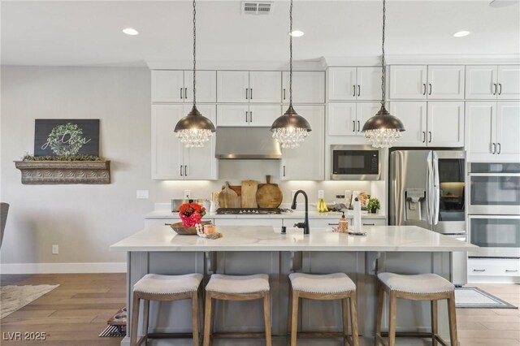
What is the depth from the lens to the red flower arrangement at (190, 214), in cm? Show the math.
Opposite edges: (178, 213), (205, 213)
Real span across the view ≈ 22.2 cm
Apparent span = 205 - 178 = 27 px
Focal length ≈ 330 px
Depth = focal length · real span / apparent span = 330 · 22.2 / 27 = 271.3 cm
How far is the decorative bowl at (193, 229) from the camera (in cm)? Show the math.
Opposite edges: (170, 225), (211, 223)
Real span across the view ≈ 34.5 cm
Apparent span = √((211 - 170)² + (225 - 223)²) = 41 px
Depth = focal length · real span / apparent span = 330 · 34.5 / 41 = 277.7 cm
